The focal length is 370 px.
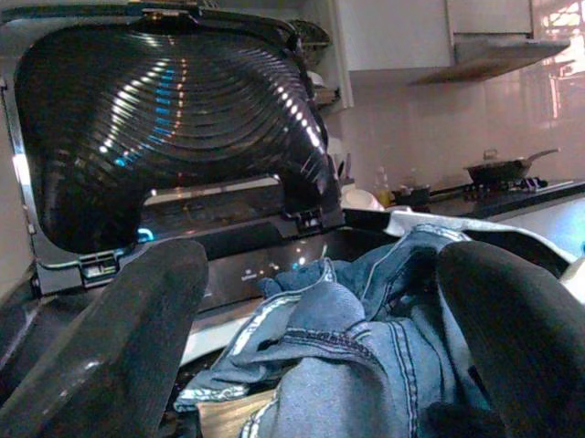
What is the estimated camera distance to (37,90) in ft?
1.548

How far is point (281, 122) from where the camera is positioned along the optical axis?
1.912 feet

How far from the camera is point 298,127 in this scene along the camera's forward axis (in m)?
0.598

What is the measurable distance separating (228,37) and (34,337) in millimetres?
480

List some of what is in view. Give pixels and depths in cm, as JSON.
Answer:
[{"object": "lid", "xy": [154, 119], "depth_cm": 50.4}]

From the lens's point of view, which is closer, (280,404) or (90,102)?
(280,404)

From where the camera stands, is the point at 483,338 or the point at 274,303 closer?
the point at 483,338

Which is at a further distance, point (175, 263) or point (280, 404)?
point (280, 404)

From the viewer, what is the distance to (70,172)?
46.9 cm

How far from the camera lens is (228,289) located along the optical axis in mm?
618

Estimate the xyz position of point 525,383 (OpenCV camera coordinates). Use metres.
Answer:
(0.044, 0.031, 0.070)

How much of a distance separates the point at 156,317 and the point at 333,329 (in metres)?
0.174

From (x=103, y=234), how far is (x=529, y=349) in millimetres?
529

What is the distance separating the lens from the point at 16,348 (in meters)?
0.333

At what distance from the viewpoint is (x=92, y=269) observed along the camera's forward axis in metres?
0.503

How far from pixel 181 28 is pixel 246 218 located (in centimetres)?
30.3

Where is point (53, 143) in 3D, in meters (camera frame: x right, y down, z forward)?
(-0.304, -0.097, 0.468)

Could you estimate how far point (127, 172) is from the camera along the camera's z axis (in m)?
0.491
